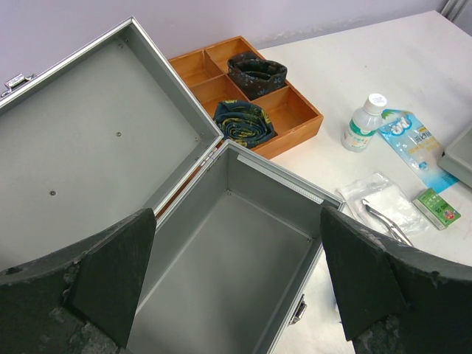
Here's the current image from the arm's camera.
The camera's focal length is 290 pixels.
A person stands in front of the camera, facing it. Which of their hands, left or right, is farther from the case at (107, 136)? Left.
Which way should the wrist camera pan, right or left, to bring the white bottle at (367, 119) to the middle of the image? Right.
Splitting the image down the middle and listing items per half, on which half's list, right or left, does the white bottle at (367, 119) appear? Right.
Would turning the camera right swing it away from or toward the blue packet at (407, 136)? Toward.
